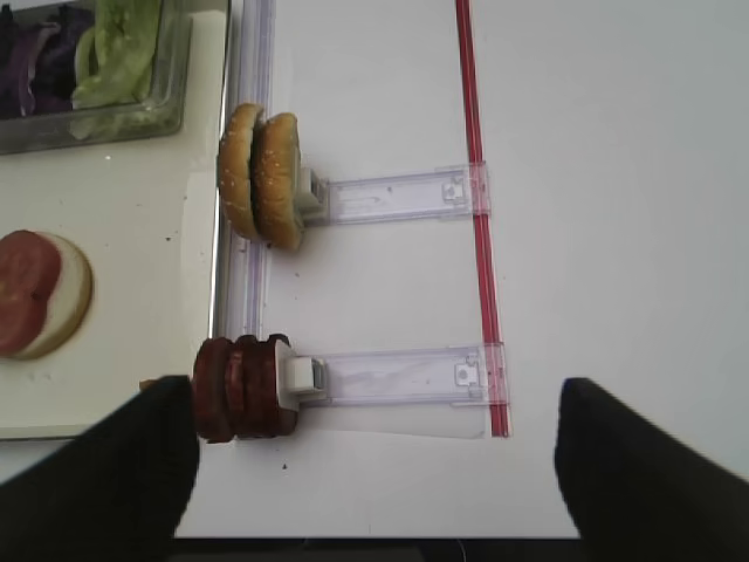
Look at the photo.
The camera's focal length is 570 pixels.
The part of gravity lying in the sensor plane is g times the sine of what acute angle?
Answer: 18 deg.
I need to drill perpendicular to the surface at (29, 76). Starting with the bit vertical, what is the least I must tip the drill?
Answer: 5 deg.
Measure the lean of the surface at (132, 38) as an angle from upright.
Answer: 87 deg.
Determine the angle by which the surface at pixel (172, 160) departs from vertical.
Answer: 89 deg.
